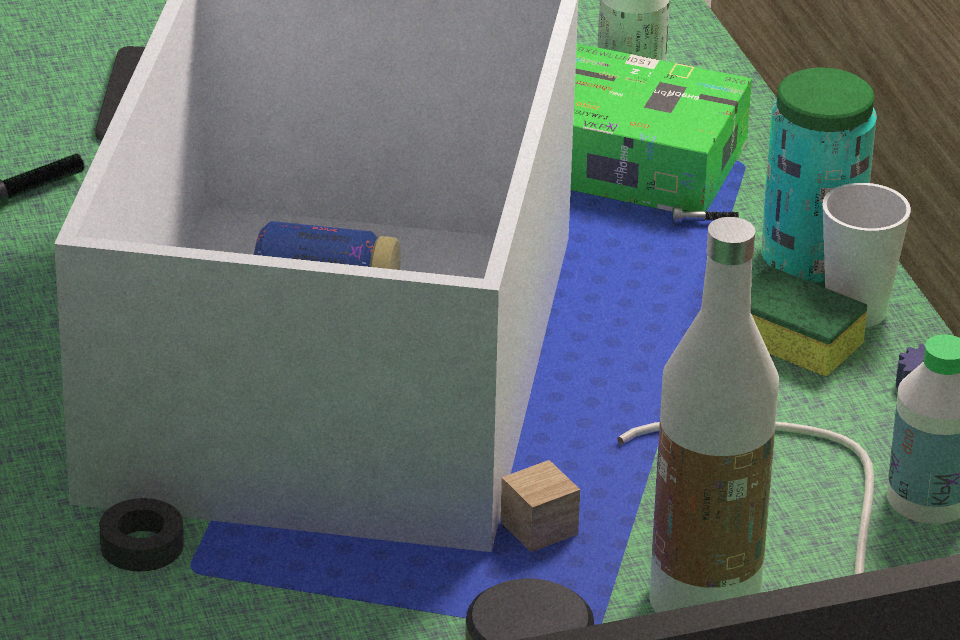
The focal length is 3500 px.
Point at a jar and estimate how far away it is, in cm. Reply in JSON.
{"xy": [813, 162], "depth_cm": 264.0}
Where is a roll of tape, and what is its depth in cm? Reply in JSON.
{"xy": [141, 548], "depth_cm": 239.3}
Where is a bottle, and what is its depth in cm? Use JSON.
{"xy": [928, 437], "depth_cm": 242.3}
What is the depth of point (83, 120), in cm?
288.3
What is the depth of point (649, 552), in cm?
243.1
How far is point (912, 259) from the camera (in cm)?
321.5
